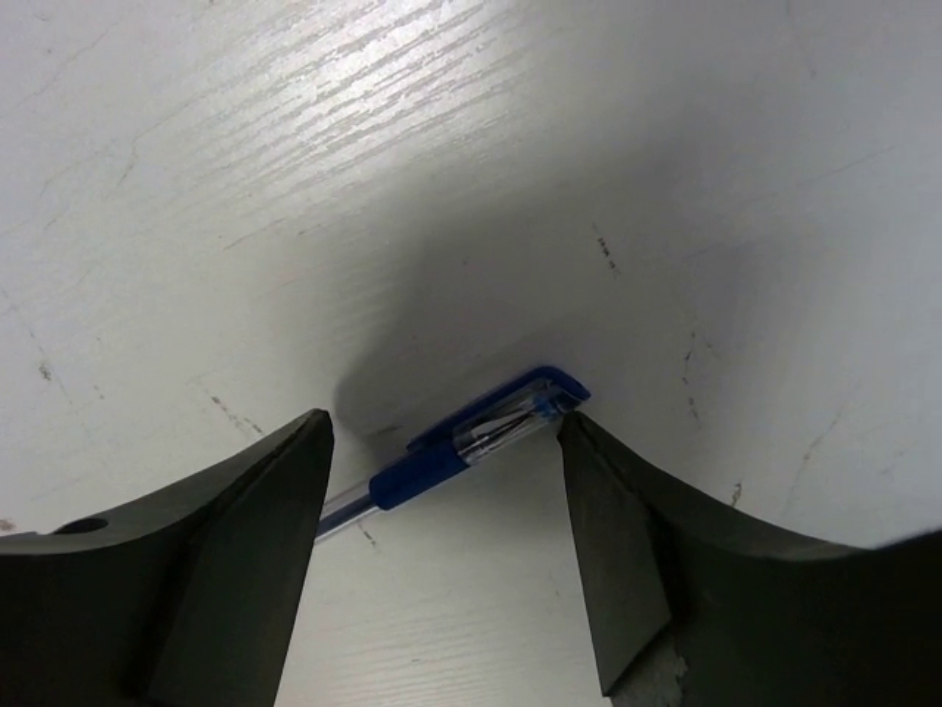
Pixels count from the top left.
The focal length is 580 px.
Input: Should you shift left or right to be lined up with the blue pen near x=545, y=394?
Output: Right.
